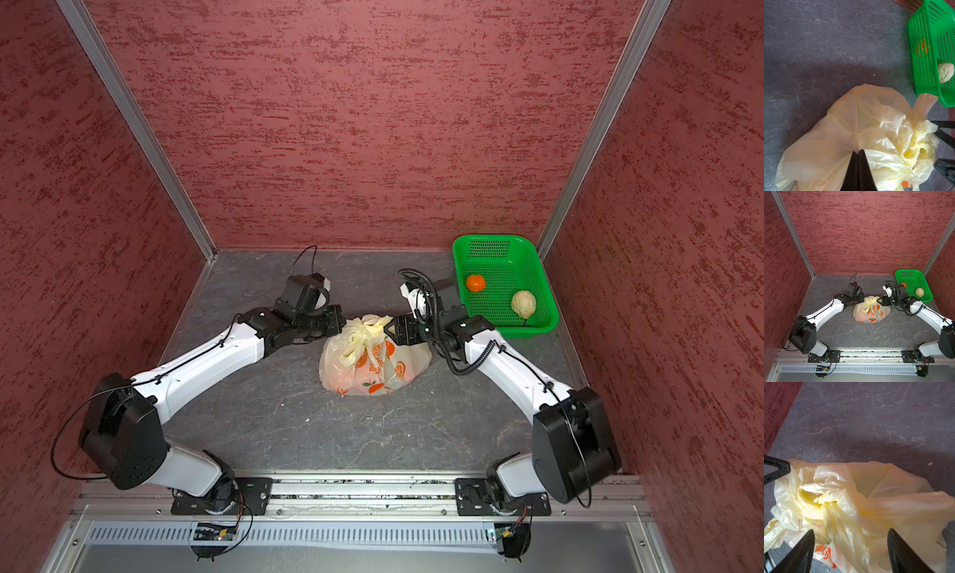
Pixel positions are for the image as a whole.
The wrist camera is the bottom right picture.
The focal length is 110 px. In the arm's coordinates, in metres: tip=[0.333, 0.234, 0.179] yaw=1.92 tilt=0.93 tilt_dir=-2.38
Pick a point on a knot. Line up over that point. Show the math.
Knot: at (820, 501)
Where the gripper would land: (883, 525)
Offset right in the picture ≈ -0.042 m
Offset up in the picture ≈ 0.032 m
Picture right, in the arm's axes = (cos(yaw), sin(yaw)) = (cos(1.92), sin(1.92)) = (-0.342, 0.940)
Picture up, in the arm's axes = (-sin(yaw), cos(yaw)) = (-0.940, -0.342)
Move = offset right × picture right + offset up × picture up = -0.042 × (-0.342, 0.940) + 0.032 × (-0.940, -0.342) = (-0.016, -0.050) m
Target = tip + move = (0.333, 0.234) + (-0.016, -0.050) = (0.317, 0.184) m
Distance to move = √((-0.016)² + (-0.050)²) = 0.052 m
Lined up already (within 0.02 m)? 0.052 ≥ 0.02, so no
